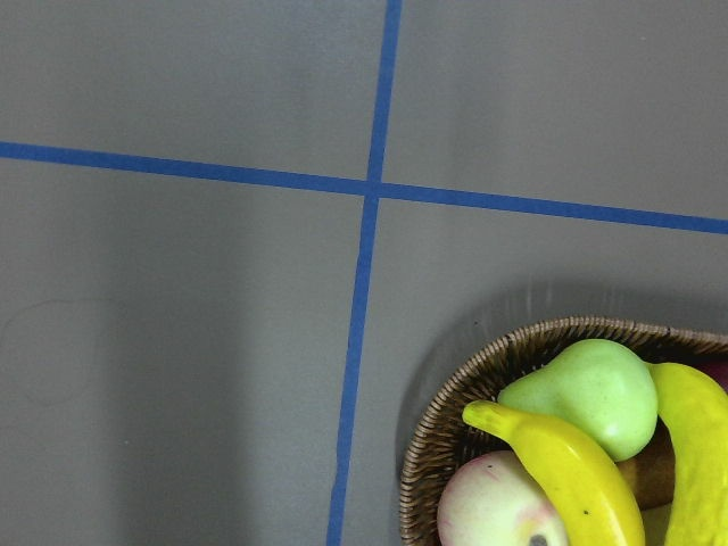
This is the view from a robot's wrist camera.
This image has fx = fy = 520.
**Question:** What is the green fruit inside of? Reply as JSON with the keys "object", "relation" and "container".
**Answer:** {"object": "green pear", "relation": "in", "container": "wicker basket"}

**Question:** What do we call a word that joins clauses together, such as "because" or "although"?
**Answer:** Such a word is called a conjunction.

**Question:** what's the real distance the apple located at (494,507) to the wicker basket located at (438,432)
I need it in centimetres. Digits only.
**Answer:** 5.3

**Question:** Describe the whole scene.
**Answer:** A woven container of fruit sits in the lower right corner of a plain grey surface. Two blue lines cross on the surface, dividing it into sections. Most of the rest of the surface is empty.

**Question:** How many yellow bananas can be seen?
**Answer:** Two yellow bananas can be seen.

**Question:** Depth of the wicker basket located at (438,432) from the viewer (centimetres)? Digits only.
**Answer:** 33.1

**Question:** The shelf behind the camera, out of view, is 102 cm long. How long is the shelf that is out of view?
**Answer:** It is 102 cm long.

